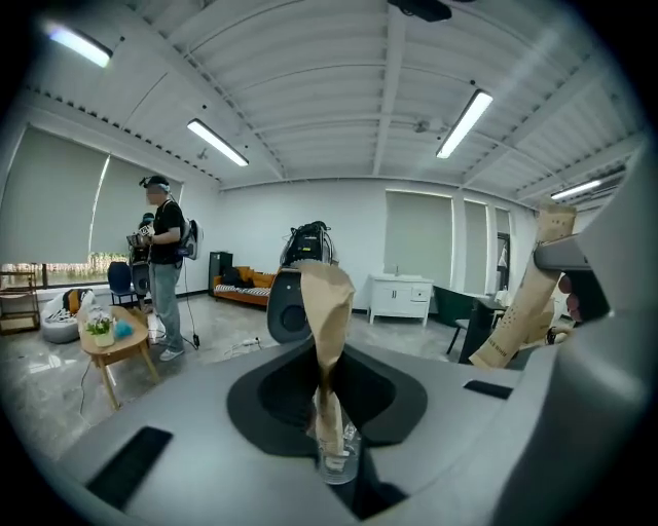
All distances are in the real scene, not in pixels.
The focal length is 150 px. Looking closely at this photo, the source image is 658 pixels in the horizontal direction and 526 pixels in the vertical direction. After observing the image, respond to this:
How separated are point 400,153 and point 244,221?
3.405 metres

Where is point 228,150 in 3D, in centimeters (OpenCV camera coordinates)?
(-138.5, -160.8, 170.4)

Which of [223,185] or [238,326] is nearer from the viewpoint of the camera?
[238,326]

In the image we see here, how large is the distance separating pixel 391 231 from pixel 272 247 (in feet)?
7.844

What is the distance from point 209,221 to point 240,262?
4.314ft

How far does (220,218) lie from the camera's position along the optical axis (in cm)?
336.3

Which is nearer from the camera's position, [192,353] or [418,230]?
[192,353]

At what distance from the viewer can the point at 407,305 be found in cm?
227.8

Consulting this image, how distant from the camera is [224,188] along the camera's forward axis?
3220 mm

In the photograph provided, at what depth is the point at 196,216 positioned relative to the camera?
2.817m

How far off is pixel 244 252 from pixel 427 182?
13.773 ft

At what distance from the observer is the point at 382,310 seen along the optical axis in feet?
7.716

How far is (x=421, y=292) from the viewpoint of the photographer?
2240 millimetres

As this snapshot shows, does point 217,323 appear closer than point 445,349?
No

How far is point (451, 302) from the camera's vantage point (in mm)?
2059

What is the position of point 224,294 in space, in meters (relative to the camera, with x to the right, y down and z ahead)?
(-1.951, 0.597, 2.650)

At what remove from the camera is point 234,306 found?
258.1 cm
